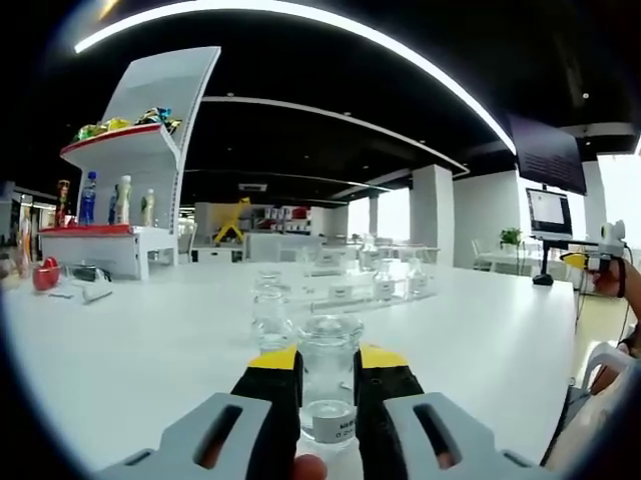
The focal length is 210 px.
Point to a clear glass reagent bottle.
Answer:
(329,378)

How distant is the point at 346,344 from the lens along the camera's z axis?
3.50 inches

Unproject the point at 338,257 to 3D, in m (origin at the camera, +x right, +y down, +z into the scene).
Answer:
(0.022, 0.029, 0.449)

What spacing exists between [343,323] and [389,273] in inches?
15.45

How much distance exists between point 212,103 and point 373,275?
11.173 ft

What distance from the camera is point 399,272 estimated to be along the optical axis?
1.602ft

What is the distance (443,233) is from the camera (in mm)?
4142

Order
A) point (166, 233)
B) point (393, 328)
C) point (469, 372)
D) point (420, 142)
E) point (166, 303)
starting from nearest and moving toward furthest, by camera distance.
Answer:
point (469, 372), point (393, 328), point (166, 303), point (166, 233), point (420, 142)

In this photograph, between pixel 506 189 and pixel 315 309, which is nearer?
pixel 315 309

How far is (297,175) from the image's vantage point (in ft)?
17.461

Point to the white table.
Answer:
(150, 350)

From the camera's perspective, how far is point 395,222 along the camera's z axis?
5.694m

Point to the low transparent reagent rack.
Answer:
[373, 288]

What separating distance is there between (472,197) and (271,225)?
547.0cm

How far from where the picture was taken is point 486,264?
7.063 feet

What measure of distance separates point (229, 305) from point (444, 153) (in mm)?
4779

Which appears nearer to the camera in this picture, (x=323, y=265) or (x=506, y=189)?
(x=323, y=265)

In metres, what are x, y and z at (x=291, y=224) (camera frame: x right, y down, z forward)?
(-0.959, -0.517, 5.660)

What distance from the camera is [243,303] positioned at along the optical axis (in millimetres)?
420

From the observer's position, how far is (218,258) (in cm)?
219.5
